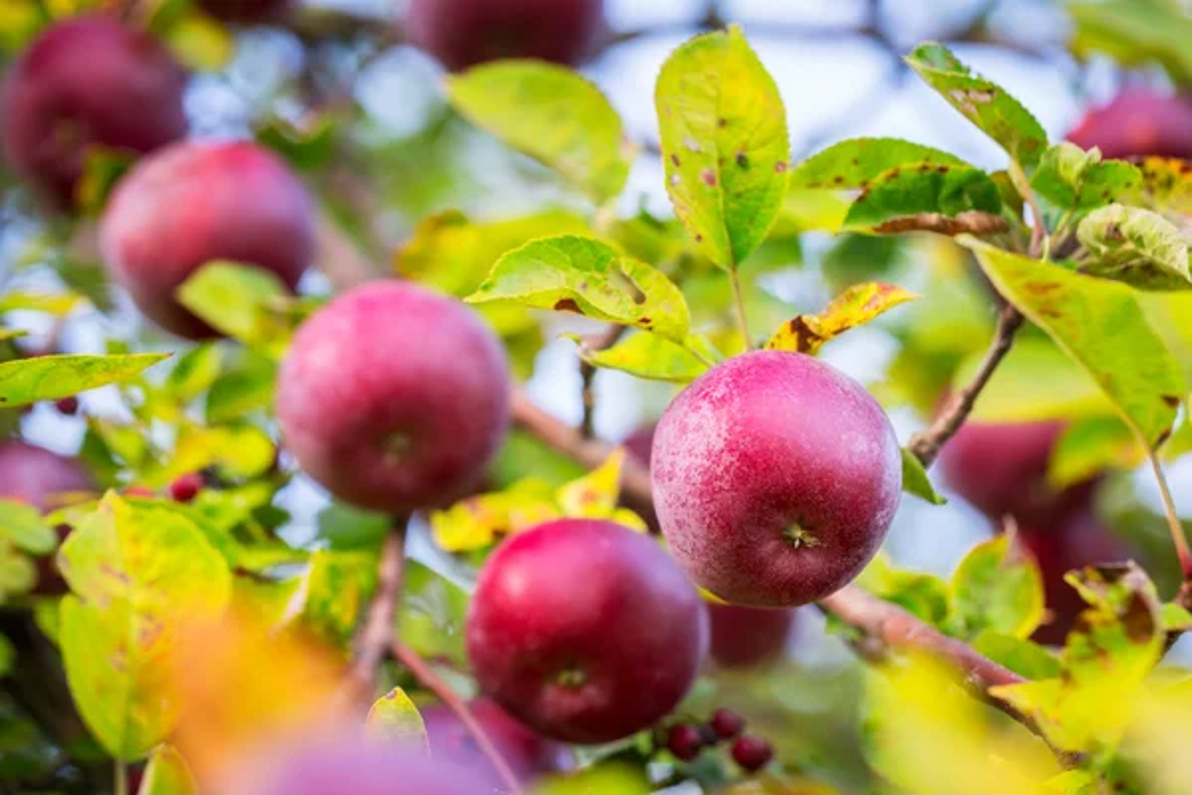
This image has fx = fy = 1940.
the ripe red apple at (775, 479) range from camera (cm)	53.0
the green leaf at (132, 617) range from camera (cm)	61.9
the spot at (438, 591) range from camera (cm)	82.5
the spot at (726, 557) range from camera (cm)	54.0
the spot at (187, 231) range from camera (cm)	92.4
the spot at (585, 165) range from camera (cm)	80.4
